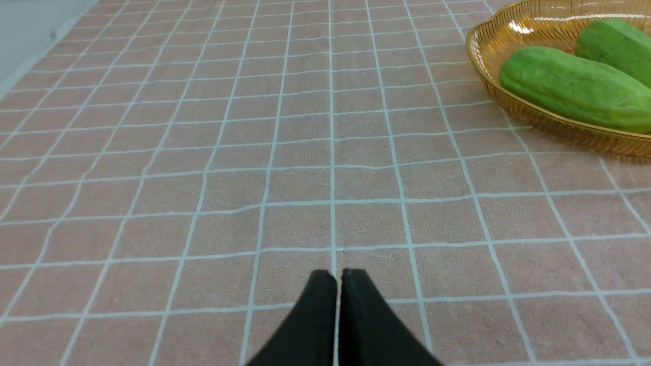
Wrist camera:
Operator: How far is the surface at <478, 232> to the surface at <29, 189>?
Robot: Approximately 32.6 centimeters.
Operator: What's the spatial distance between the surface at <94, 316> and the surface at <354, 192>?
Robot: Looks like 17.7 centimeters.
Operator: Which has the larger distance to the camera, the surface at <29, 189> or the surface at <94, 316>?
Robot: It's the surface at <29, 189>.
Operator: Give an estimate of the distance between the surface at <52, 314> and the surface at <347, 306>.
Robot: It's about 23.6 centimeters.
Operator: Please report the distance between the lens and the surface at <347, 306>.
Robot: The camera is 9.7 centimeters from the surface at <347, 306>.
